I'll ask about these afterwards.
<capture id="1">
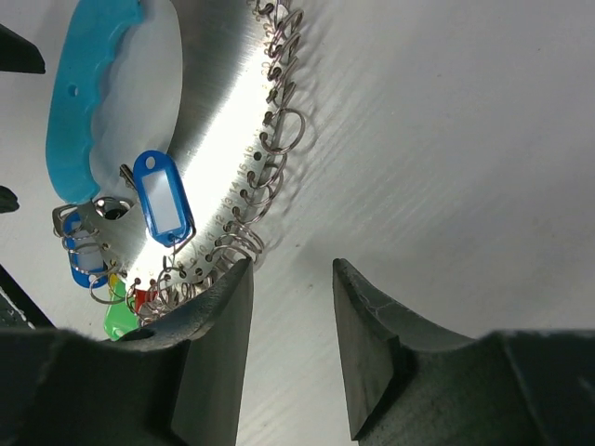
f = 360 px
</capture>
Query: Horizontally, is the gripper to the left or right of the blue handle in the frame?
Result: right
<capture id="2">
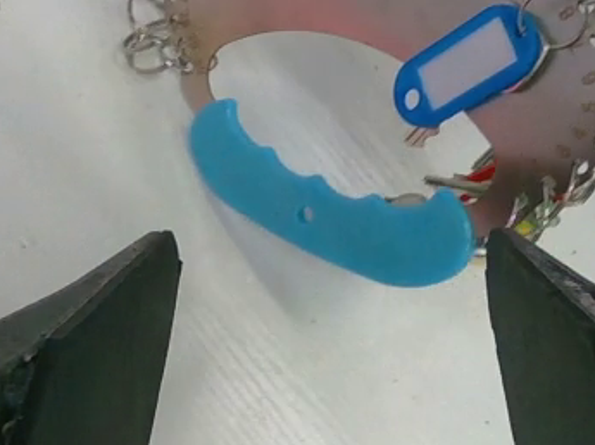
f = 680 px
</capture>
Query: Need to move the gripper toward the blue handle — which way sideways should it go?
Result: right
